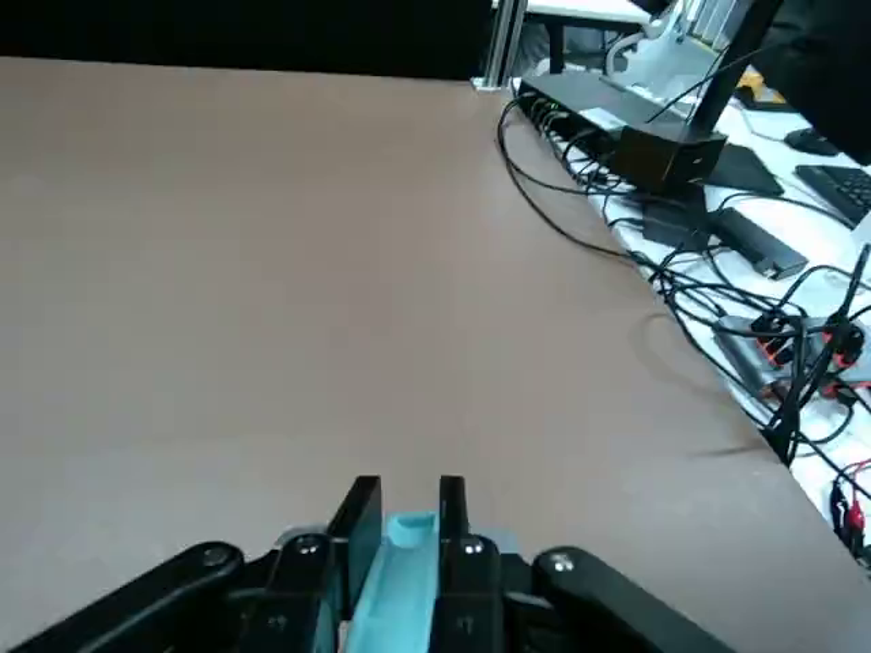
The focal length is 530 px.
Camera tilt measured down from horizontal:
44°
